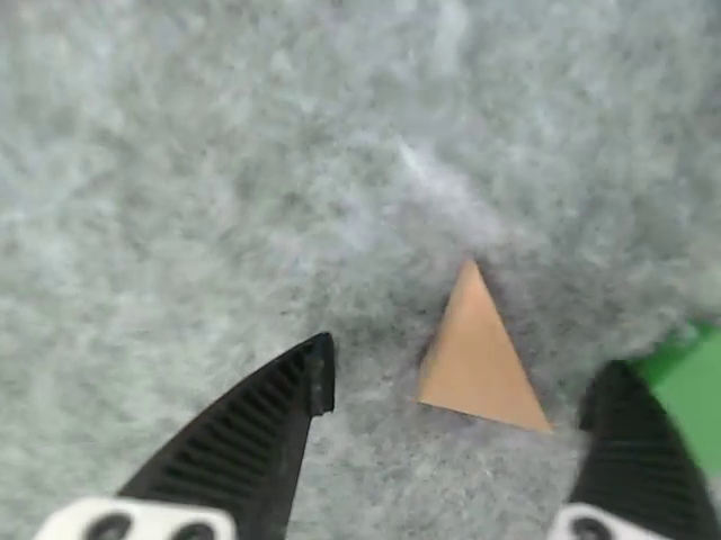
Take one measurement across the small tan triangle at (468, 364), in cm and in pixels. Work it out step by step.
Physical size ≈ 2.4 cm
Opposite edges: (418, 387), (512, 344)
Size in the image = √((512 - 418)² + (387 - 344)²) = 103 px
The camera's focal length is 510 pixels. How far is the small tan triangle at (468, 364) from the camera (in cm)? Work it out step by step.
Distance from the camera = focal length × physical size / size in the image = 510 × 2.4 / 103 = 11.9 cm
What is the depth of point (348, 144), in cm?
10.2
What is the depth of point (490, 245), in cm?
11.2
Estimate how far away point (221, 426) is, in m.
0.09
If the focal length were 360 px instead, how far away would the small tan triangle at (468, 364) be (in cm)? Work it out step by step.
Distance from the camera = focal length × physical size / size in the image = 360 × 2.4 / 103 = 8.4 cm
